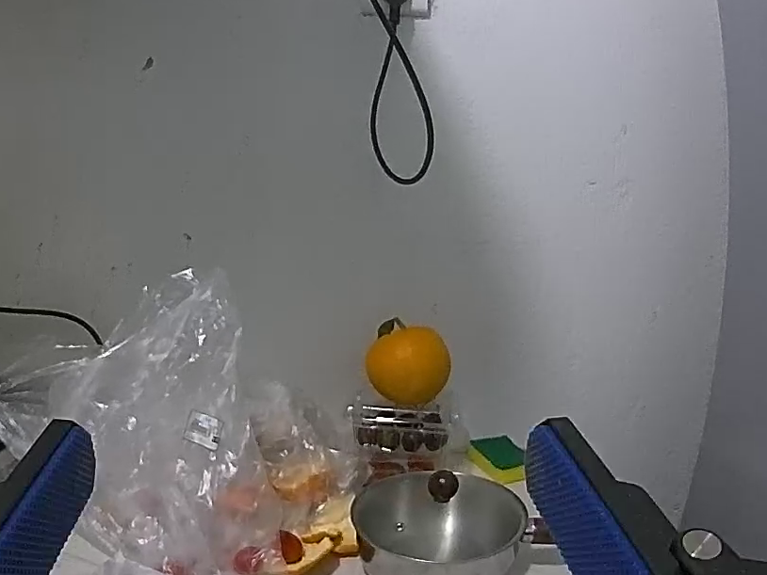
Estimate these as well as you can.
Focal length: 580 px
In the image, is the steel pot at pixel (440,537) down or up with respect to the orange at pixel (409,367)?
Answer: Down
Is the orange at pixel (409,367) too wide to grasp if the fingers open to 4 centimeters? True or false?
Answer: True
